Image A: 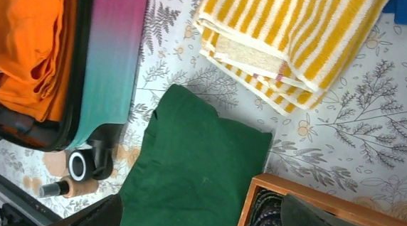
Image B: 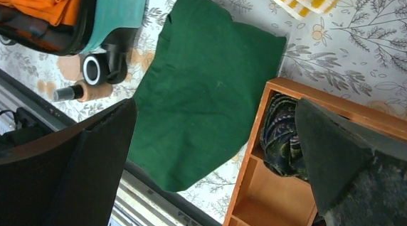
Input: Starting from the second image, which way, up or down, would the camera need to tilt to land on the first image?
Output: up
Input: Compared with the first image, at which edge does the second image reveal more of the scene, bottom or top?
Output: bottom
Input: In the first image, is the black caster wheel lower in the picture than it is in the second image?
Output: yes
